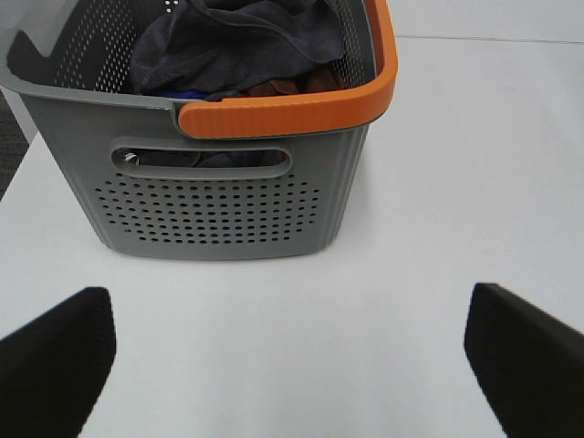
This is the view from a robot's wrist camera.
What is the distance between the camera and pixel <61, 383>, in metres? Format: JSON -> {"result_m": 0.095}
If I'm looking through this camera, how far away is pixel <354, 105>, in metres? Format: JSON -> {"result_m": 0.273}
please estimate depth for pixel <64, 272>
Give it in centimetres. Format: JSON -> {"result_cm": 39.6}
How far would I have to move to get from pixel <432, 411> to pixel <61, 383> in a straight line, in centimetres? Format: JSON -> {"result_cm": 31.1}
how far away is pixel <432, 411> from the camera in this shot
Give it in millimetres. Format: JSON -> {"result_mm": 337}
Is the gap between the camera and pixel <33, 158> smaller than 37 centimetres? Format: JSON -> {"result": false}
